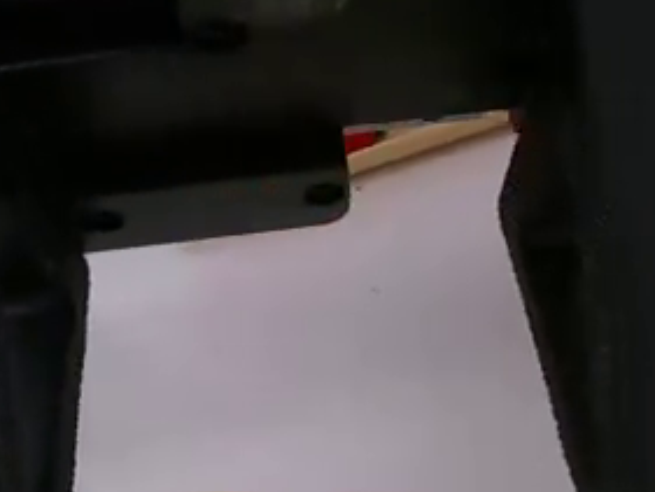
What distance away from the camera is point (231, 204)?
0.161 m

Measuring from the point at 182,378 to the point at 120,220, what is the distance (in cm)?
23.1

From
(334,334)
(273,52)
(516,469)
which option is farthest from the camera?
(334,334)

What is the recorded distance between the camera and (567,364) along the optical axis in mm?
134

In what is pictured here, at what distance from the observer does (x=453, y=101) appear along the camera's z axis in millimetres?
149

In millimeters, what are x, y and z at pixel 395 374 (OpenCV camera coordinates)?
(24, 47, 335)

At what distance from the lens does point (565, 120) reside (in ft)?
0.415

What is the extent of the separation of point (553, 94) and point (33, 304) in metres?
0.086

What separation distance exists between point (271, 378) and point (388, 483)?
0.079m

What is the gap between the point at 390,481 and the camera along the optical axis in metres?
0.300

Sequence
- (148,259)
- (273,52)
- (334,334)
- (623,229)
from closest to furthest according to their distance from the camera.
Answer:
(623,229) < (273,52) < (334,334) < (148,259)

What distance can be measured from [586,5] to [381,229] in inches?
11.37

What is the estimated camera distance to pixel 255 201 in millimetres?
161

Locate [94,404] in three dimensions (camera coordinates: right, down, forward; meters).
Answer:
(-0.103, 0.070, 0.398)

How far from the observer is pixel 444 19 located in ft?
0.425

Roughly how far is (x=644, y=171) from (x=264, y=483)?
0.239m

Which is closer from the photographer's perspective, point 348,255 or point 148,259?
point 348,255

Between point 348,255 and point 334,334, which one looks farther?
point 348,255

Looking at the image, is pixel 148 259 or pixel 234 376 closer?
pixel 234 376

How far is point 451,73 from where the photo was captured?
142 millimetres

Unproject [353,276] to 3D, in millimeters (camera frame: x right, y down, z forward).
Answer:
(10, 13, 386)

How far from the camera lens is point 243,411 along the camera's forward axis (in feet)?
1.162

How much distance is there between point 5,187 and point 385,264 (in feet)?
0.867
